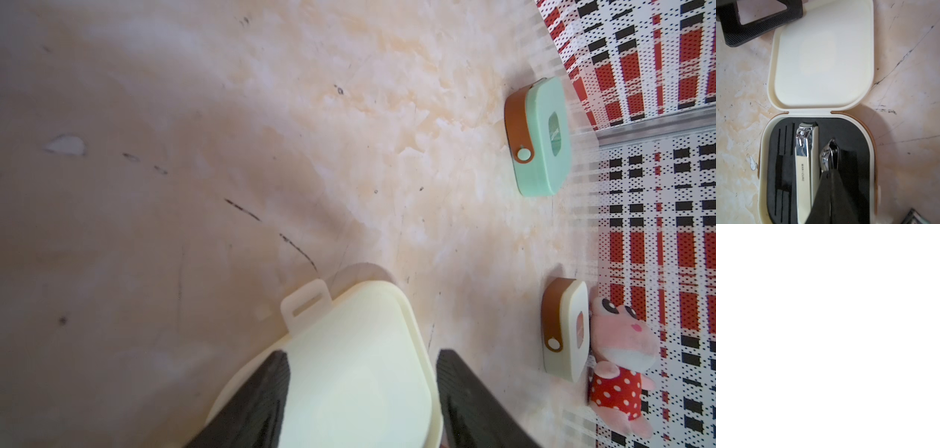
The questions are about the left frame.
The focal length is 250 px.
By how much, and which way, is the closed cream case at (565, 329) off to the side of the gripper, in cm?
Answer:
Should be 23.6 centimeters to the right.
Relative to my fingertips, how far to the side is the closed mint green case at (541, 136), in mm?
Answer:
About 171 millimeters to the right, I think.
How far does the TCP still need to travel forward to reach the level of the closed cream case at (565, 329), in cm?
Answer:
Close to 14.4 centimeters.
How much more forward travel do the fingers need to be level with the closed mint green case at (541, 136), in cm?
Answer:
The closed mint green case at (541, 136): 18.4 centimeters.
